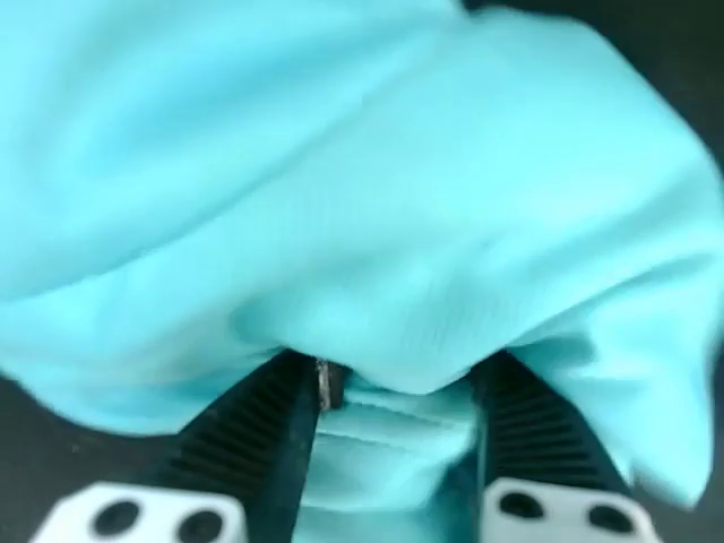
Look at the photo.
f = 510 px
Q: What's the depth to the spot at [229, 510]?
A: 74mm
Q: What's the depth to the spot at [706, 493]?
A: 198mm
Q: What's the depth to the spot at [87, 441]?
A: 197mm
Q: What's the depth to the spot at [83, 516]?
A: 73mm
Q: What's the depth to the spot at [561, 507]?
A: 75mm
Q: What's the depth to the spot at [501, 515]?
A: 75mm
